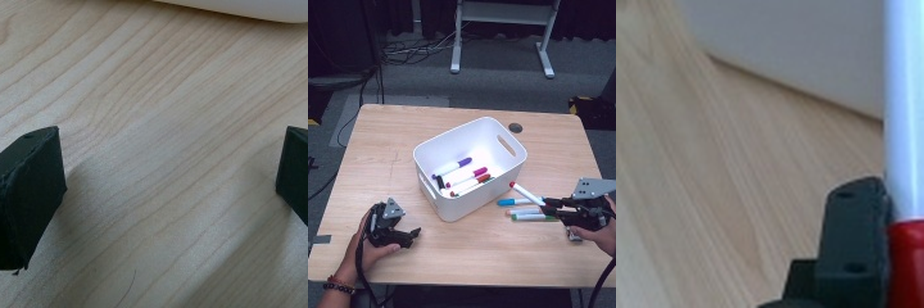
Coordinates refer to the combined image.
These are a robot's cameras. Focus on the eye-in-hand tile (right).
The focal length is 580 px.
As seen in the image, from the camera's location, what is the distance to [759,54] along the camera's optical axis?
0.29 meters

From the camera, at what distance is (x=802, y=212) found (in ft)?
0.88

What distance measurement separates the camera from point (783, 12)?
0.844 feet

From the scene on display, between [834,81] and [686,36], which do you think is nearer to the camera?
[834,81]

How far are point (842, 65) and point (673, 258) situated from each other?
113 mm

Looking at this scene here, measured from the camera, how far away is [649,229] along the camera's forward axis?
27.4 centimetres

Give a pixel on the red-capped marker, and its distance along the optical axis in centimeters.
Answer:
[920, 65], 11.2 centimeters

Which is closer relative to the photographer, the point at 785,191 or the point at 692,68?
the point at 785,191

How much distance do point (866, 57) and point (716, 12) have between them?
77 millimetres

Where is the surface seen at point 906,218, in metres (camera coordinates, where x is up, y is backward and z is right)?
(-0.011, -0.095, 0.023)

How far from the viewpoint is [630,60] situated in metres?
0.34

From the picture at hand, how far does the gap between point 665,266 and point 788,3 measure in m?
0.12

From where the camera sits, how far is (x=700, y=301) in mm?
250

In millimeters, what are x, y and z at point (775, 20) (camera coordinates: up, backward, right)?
(59, -265, 4)

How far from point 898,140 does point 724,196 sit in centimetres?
18.1

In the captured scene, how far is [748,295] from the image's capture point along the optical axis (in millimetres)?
249

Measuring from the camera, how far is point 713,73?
0.33 metres
